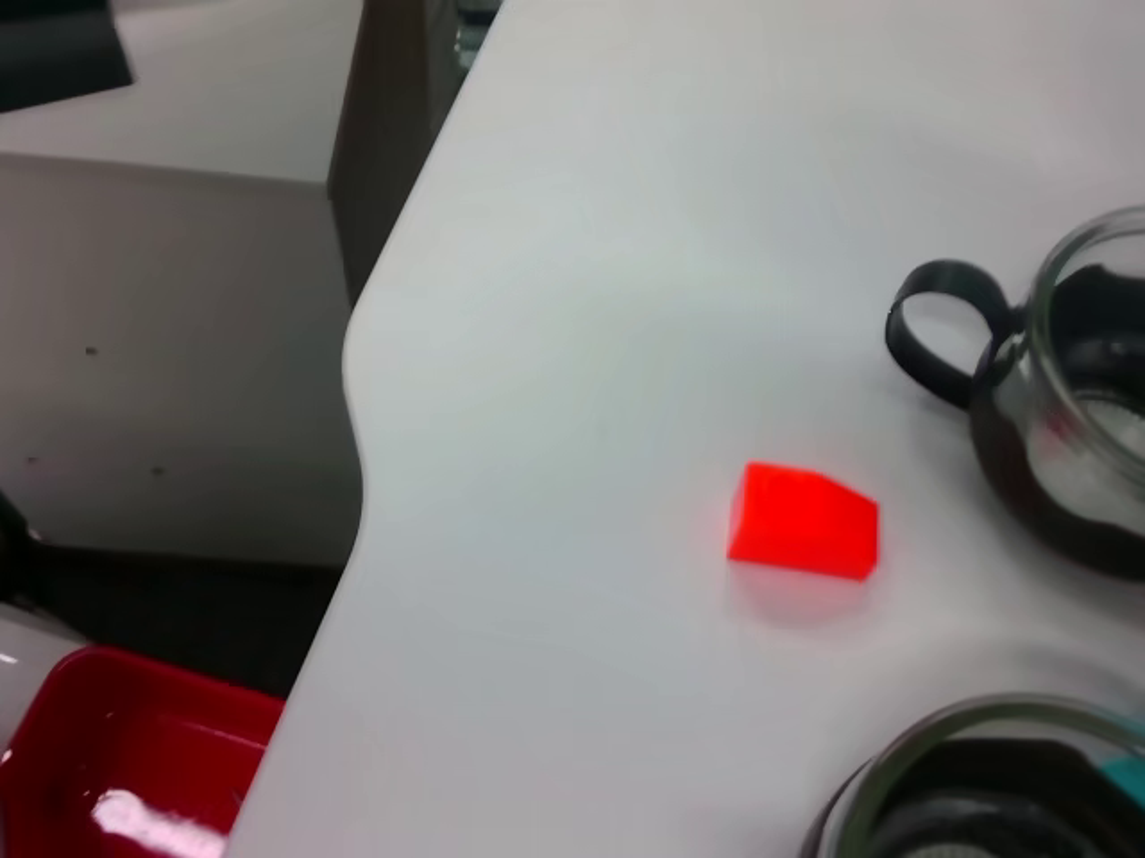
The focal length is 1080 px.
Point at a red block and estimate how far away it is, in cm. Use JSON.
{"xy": [804, 519], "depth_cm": 23.1}
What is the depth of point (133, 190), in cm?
52.4
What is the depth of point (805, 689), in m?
0.228
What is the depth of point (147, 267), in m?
0.566
